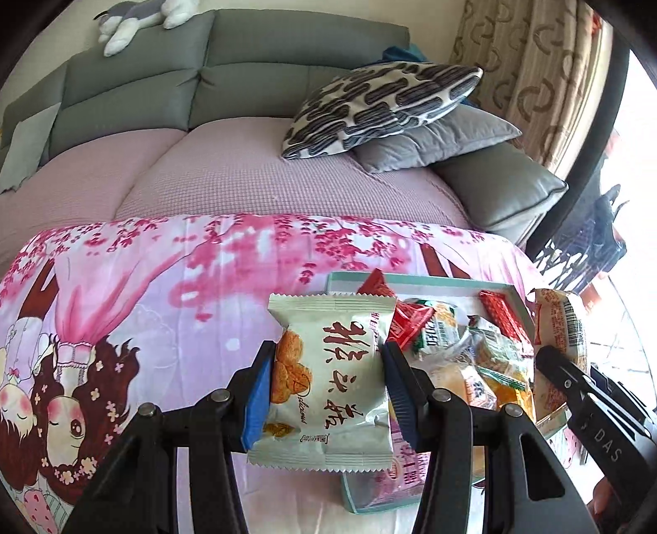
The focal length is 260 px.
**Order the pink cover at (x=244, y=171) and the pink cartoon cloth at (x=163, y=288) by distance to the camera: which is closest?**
The pink cartoon cloth

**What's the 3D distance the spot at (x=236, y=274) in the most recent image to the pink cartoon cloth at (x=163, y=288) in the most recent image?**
90 mm

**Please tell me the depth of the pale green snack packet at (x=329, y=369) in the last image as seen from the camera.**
102 mm

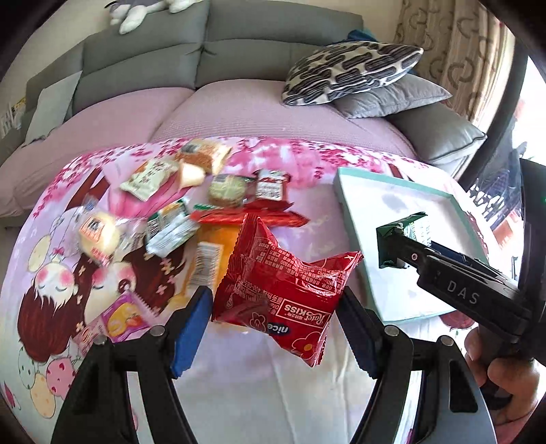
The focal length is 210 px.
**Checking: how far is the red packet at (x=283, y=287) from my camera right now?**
95 mm

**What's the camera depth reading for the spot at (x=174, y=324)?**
75 mm

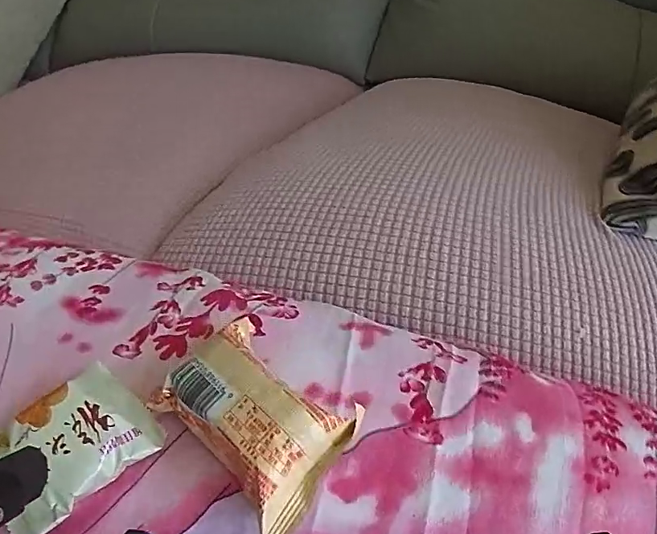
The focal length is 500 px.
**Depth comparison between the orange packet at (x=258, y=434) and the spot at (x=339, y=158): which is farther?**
The spot at (x=339, y=158)

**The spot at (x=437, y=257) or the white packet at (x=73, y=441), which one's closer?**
The white packet at (x=73, y=441)

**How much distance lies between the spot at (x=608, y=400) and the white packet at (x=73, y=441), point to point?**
277 mm

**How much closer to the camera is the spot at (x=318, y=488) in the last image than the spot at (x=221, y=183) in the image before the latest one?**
73 mm

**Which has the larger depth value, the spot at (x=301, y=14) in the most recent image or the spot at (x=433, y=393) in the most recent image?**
The spot at (x=301, y=14) in the most recent image

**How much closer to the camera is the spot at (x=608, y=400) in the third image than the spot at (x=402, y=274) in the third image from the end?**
48 mm

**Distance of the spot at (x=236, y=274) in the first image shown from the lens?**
280 mm

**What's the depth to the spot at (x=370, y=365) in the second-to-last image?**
61 mm

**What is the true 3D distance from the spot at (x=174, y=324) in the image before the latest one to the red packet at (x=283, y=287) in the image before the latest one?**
51 mm

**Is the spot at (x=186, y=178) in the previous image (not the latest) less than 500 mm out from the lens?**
Yes

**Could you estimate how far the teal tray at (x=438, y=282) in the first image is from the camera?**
298 mm

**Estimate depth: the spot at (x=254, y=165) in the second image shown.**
325 mm

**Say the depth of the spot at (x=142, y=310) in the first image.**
223 mm

